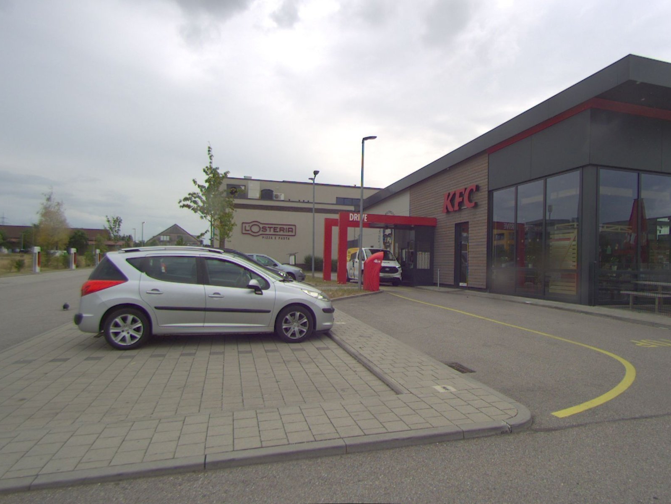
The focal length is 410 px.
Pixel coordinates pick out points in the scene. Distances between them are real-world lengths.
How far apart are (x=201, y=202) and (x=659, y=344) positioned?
14831 millimetres

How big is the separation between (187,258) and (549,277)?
853 inches

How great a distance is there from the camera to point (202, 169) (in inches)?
670

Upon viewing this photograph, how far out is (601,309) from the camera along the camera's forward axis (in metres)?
10.3

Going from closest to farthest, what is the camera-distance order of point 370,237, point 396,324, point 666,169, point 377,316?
point 396,324 < point 377,316 < point 666,169 < point 370,237

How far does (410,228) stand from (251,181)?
2732 cm

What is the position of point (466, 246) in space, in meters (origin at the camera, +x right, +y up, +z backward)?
(5.88, 0.24, -18.20)

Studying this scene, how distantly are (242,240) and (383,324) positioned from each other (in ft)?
117

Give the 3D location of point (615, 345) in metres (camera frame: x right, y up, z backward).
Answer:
(4.65, -1.50, -6.63)

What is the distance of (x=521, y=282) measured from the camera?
22.2 meters

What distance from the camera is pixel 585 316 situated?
964 centimetres

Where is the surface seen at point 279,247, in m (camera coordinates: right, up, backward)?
(-5.81, 0.44, -43.55)

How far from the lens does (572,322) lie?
8.93 m

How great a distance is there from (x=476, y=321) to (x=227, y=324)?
537 cm

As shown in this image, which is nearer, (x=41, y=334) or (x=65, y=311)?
(x=41, y=334)

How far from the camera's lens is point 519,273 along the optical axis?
73.9 feet

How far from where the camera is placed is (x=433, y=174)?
70.3ft

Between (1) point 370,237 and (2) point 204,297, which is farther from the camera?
(1) point 370,237

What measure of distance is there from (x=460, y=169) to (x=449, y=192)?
115cm

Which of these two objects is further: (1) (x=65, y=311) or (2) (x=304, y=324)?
(1) (x=65, y=311)

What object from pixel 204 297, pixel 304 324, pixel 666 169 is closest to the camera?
pixel 204 297

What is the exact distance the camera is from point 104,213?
49.4 metres

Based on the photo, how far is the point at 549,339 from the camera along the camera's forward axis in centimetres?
716
